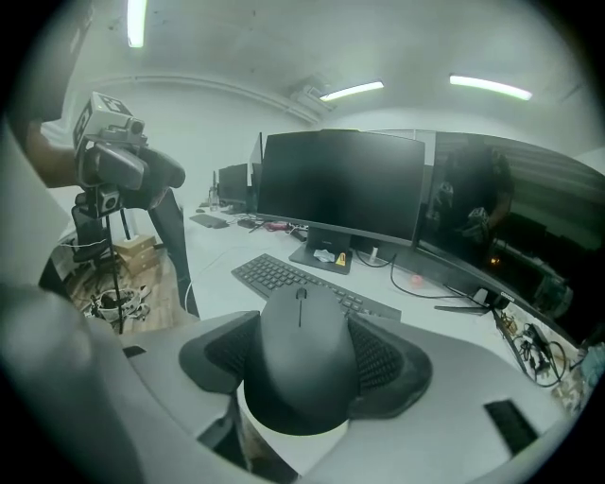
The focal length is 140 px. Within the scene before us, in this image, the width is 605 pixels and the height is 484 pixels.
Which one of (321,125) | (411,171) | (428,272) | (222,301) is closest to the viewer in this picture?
(222,301)

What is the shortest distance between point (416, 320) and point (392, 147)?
0.47m

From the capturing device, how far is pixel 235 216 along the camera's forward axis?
1.13 m

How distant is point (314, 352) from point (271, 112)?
385.7 cm

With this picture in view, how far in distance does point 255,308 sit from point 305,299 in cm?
22.1

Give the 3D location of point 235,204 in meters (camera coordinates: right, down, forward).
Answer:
(-0.634, -0.357, 1.248)

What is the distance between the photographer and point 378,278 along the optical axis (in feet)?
1.38

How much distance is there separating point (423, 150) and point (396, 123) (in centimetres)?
292.4

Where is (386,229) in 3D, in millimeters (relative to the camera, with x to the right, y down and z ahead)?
(244, -39, 384)

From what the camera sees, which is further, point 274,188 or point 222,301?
point 274,188

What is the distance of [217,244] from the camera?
0.57m

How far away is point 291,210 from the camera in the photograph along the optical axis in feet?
1.57

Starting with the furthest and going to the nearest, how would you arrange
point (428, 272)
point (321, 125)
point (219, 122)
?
1. point (321, 125)
2. point (219, 122)
3. point (428, 272)

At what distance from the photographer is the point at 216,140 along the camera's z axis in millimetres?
2004

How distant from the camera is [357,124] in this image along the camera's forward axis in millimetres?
2451

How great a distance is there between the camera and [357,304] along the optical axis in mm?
278

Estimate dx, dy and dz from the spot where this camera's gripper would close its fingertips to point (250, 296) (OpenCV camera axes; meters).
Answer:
(-0.114, 0.072, 0.201)

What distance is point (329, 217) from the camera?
1.436 ft

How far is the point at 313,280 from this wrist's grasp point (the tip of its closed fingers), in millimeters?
249

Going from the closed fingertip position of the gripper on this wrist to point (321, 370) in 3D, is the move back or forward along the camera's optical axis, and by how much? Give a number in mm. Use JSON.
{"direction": "back", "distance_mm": 50}

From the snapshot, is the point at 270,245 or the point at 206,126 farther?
the point at 206,126

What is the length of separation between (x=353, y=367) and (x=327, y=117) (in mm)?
4316

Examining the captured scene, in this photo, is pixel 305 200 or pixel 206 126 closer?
pixel 305 200

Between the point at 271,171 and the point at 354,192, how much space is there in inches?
11.82

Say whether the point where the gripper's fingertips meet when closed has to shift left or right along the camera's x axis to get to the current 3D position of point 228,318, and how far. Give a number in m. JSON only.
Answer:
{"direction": "left", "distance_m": 0.038}

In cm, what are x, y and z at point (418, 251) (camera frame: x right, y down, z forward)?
(35.6, 2.9, 37.1)

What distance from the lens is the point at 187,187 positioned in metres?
1.94
